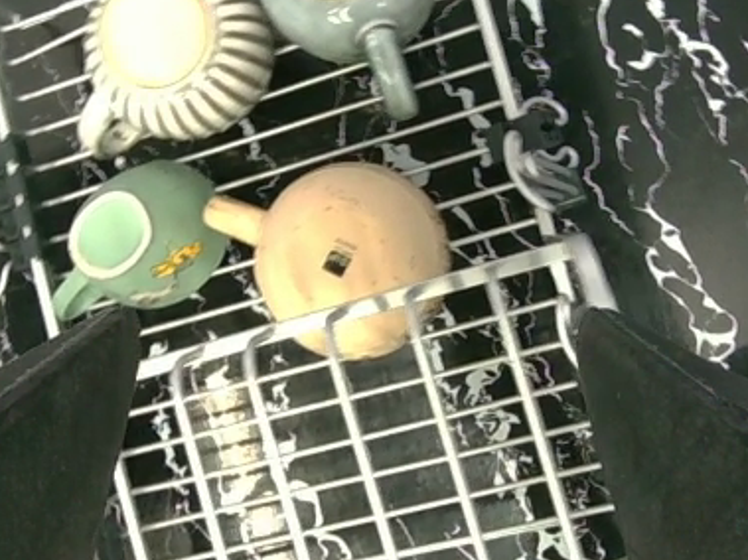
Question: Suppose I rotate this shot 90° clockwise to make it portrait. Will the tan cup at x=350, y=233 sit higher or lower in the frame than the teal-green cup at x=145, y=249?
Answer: lower

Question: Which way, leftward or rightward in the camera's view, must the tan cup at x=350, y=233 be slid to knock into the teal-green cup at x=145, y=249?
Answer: leftward

